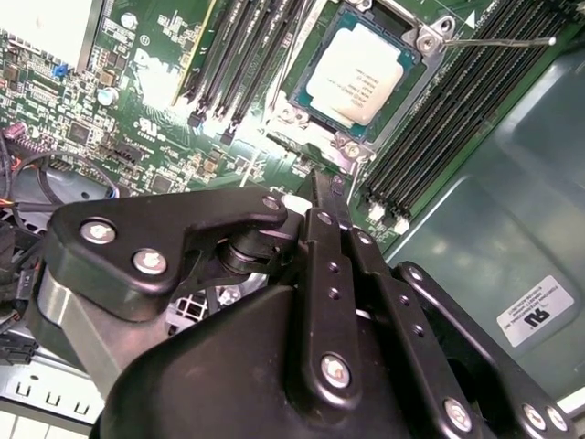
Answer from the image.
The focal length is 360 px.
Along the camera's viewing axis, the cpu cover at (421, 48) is 0.190 m out.
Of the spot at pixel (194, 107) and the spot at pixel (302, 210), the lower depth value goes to the spot at pixel (302, 210).
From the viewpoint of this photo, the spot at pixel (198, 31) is 0.196 m away.
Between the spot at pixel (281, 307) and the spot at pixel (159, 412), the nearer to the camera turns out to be the spot at pixel (159, 412).
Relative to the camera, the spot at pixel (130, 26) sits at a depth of 0.193 m.
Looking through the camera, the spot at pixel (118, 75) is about 0.208 m away.
